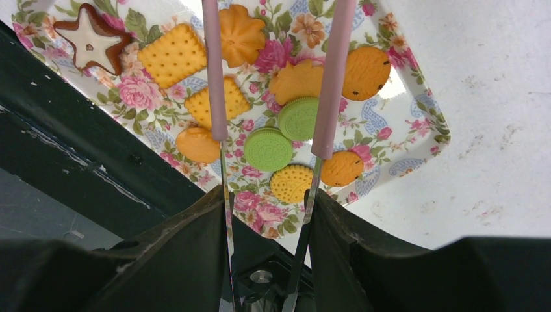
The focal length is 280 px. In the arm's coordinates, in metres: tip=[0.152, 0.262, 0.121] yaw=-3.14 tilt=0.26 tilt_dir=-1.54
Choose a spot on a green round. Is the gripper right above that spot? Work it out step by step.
Green round: at (268, 147)
Where the gripper would land: (270, 104)
Offset right in the image ~ -0.001 m
Offset up in the image ~ -0.039 m
Image right, in the arm's axes = (cos(yaw), sin(yaw)) = (cos(-3.14), sin(-3.14)) = (-1.000, -0.002)
Image up, in the arm's axes = (-sin(yaw), cos(yaw)) = (0.002, -1.000)
Move = offset right * image right + offset up * image up = -0.001 * (-1.000, -0.002) + (-0.039) * (0.002, -1.000) = (0.001, 0.039) m
New position = tip + move = (0.152, 0.262) + (0.001, 0.039) = (0.153, 0.301) m
Length of the move = sqrt(0.001**2 + 0.039**2) = 0.039 m
Lined up (within 0.02 m)? 0.039 >= 0.02, so no
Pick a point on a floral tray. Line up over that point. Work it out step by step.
Floral tray: at (393, 128)
Where the gripper would land: (270, 104)
Offset right in the image ~ 0.111 m
Offset up in the image ~ -0.023 m
Image right, in the arm's axes = (cos(yaw), sin(yaw)) = (cos(-3.14), sin(-3.14)) = (-1.000, -0.002)
Image up, in the arm's axes = (-sin(yaw), cos(yaw)) = (0.002, -1.000)
Move = offset right * image right + offset up * image up = 0.111 * (-1.000, -0.002) + (-0.023) * (0.002, -1.000) = (-0.111, 0.023) m
New position = tip + move = (0.152, 0.262) + (-0.111, 0.023) = (0.041, 0.285) m
Length of the move = sqrt((-0.111)**2 + 0.023**2) = 0.113 m
Already lined up (within 0.02 m)? 0.113 >= 0.02, so no
